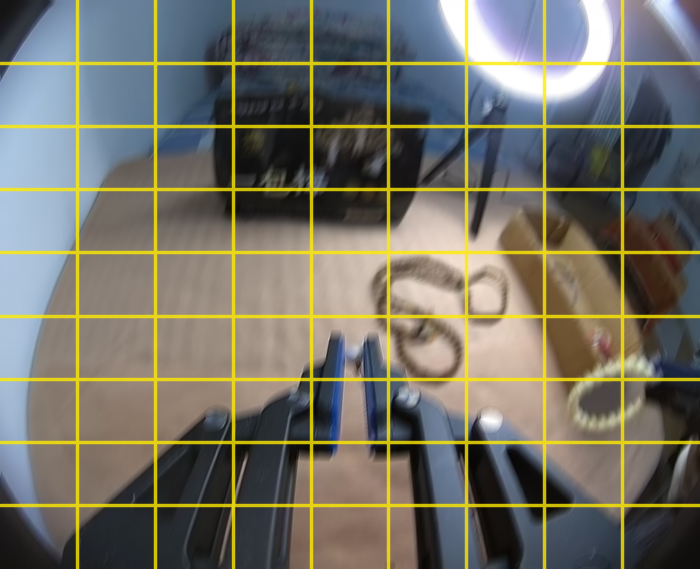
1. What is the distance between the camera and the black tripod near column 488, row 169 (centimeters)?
32.2 centimeters
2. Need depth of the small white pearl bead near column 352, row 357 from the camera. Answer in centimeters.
11.9 centimeters
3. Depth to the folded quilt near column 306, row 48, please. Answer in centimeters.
69.3 centimeters
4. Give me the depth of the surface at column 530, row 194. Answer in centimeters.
51.4 centimeters
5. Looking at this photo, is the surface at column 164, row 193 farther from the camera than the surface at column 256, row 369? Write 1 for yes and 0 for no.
1
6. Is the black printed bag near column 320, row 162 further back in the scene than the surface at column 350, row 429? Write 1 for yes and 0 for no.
1
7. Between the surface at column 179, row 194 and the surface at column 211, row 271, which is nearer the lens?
the surface at column 211, row 271
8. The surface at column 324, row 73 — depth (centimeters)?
78.9 centimeters
